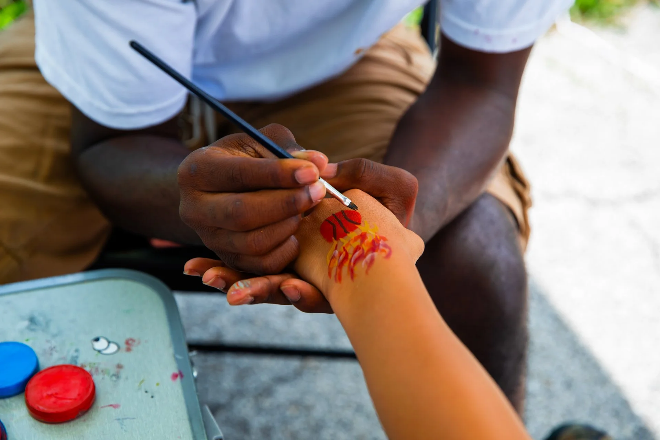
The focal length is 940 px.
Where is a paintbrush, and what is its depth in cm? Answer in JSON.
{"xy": [232, 117], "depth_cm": 56.9}
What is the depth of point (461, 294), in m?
0.733
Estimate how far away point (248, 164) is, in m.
0.542
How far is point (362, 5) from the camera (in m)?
0.767
